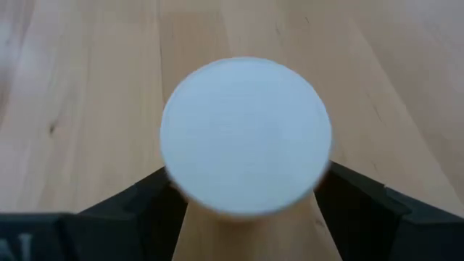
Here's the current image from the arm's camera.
**Lateral shift needed to align the end effector with the white cap?**
Left by 0.006 metres

**Does the robot need to move its hand up or down, as its camera sees things, to point at the white cap?**
Up

**Along the viewing direction, how far away is the white cap?**
0.066 metres

